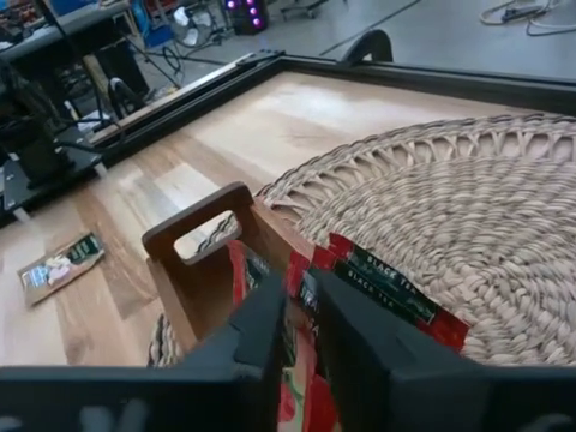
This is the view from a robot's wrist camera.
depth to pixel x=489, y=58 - 234.1 centimeters.
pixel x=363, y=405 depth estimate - 7.2 centimeters.
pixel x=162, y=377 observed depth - 3.5 centimeters.
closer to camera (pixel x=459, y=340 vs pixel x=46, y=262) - Pixel x=459, y=340.
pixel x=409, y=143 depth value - 33.5 centimeters.
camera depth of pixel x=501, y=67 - 220.3 centimeters.
